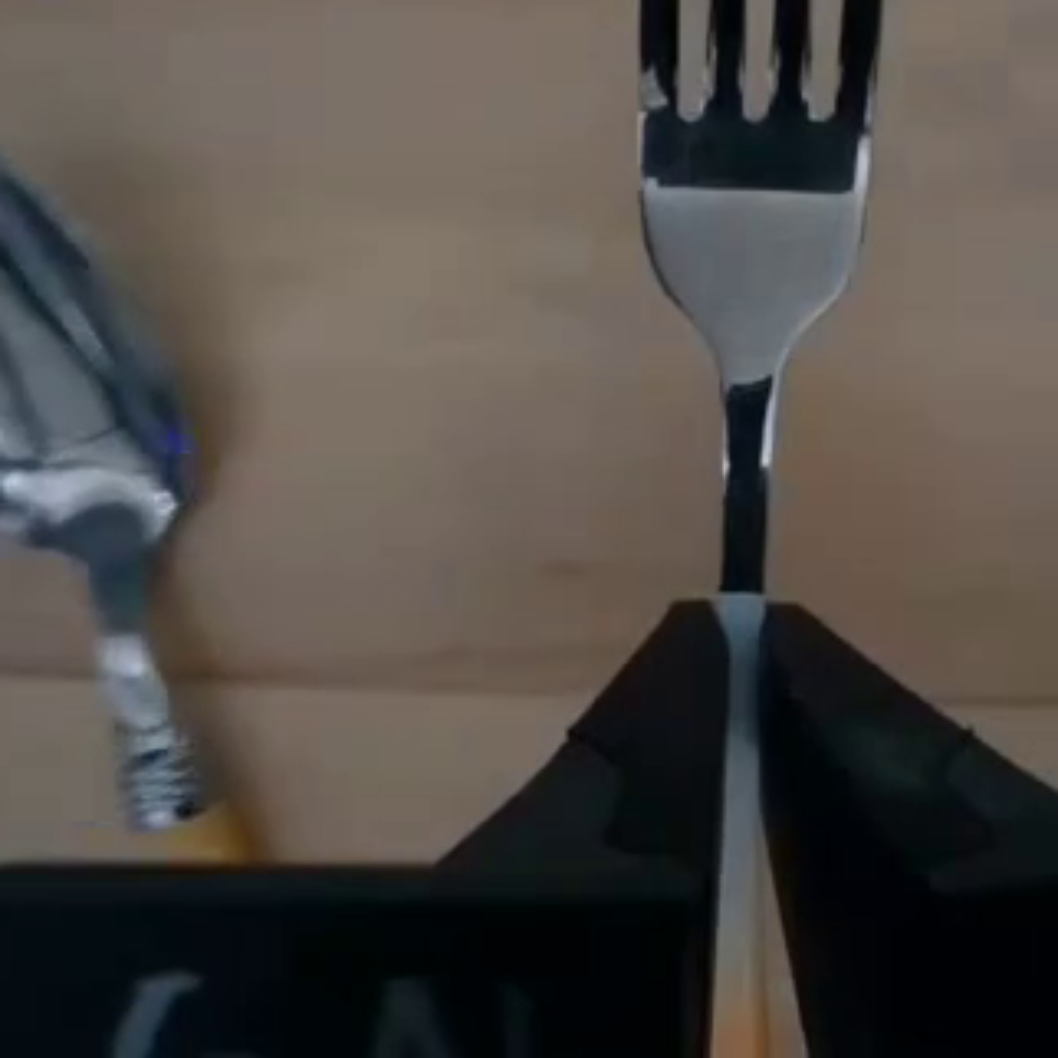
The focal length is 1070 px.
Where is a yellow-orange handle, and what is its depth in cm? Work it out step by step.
Pixel: (205, 832)
Edge pixels: (152, 834), (251, 834)
Apparent span = 251 - 152 = 99 px
Actual span ≈ 1.5 cm
Distance = focal length × actual span / apparent span = 1070 × 1.5 / 99 = 16.2 cm
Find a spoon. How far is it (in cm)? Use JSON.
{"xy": [8, 366], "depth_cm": 14.3}
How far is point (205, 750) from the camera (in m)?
0.157
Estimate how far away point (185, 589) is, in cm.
15.4
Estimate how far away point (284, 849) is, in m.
0.159
